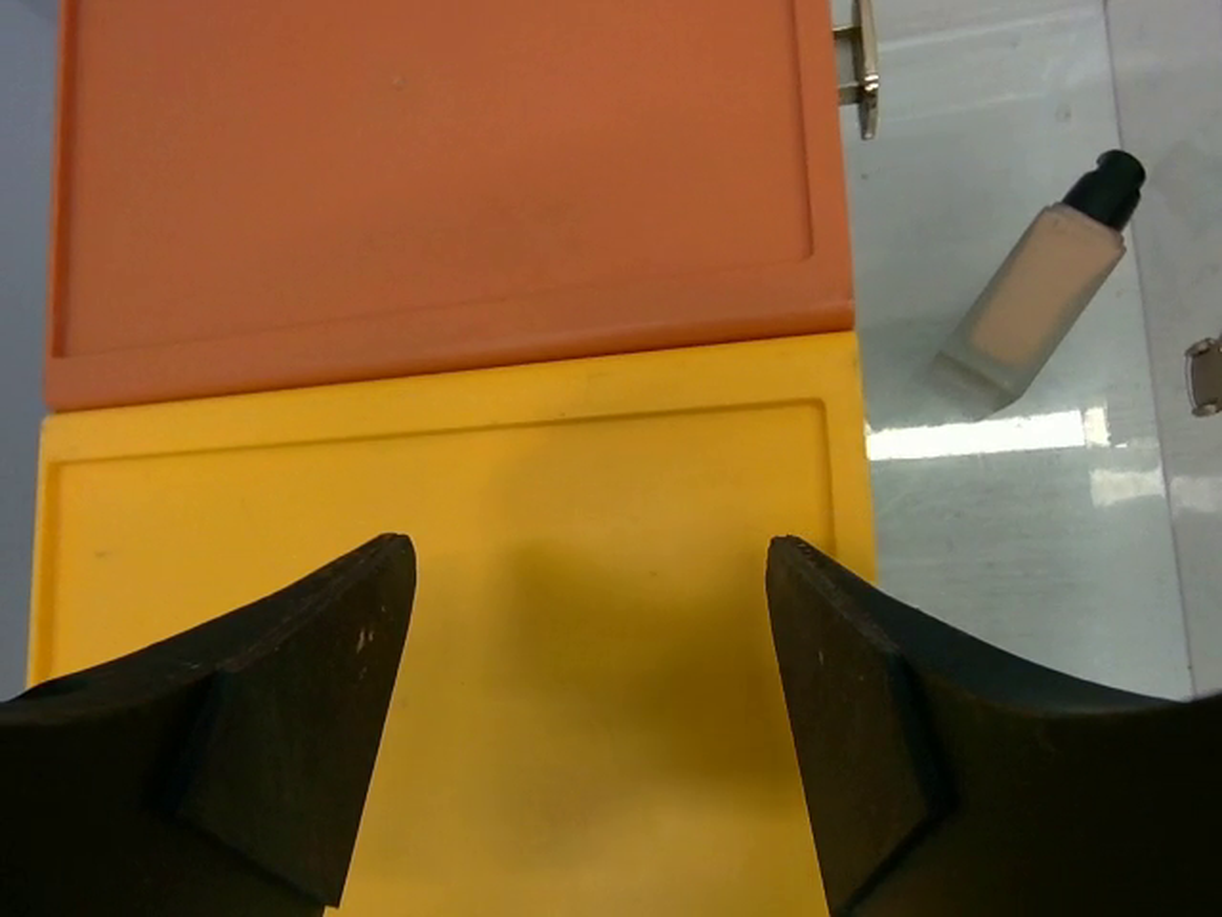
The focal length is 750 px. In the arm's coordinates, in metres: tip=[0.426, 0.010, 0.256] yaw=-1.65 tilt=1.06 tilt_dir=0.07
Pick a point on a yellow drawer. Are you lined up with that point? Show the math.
Yellow drawer: pixel (587, 759)
Spot straight below the gripper: (621, 555)
Offset right in the picture ≈ -0.009 m
Offset up in the picture ≈ -0.046 m
Picture right, in the arm's axes = (cos(yaw), sin(yaw)) = (cos(-1.65), sin(-1.65)) = (-0.079, -0.997)
Picture up, in the arm's axes = (-sin(yaw), cos(yaw)) = (0.997, -0.079)
Move = offset right × picture right + offset up × picture up = -0.009 × (-0.079, -0.997) + (-0.046) × (0.997, -0.079) = (-0.045, 0.013) m
Goal = tip + move = (0.426, 0.010) + (-0.045, 0.013) = (0.381, 0.023) m
Length of the move = √((-0.045)² + 0.013²) = 0.047 m
Lined up (within 0.02 m)? 0.047 ≥ 0.02, so no
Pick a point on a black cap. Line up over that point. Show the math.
Black cap: pixel (1104, 191)
Spot straight below the gripper: (621, 555)
Offset right in the picture ≈ 0.149 m
Offset up in the picture ≈ 0.132 m
Picture right, in the arm's axes = (cos(yaw), sin(yaw)) = (cos(-1.65), sin(-1.65)) = (-0.079, -0.997)
Picture up, in the arm's axes = (-sin(yaw), cos(yaw)) = (0.997, -0.079)
Move = offset right × picture right + offset up × picture up = 0.149 × (-0.079, -0.997) + 0.132 × (0.997, -0.079) = (0.120, -0.159) m
Goal = tip + move = (0.426, 0.010) + (0.120, -0.159) = (0.546, -0.149) m
Length of the move = √(0.120² + (-0.159)²) = 0.199 m
Lined up before moving (within 0.02 m)? 0.199 ≥ 0.02, so no
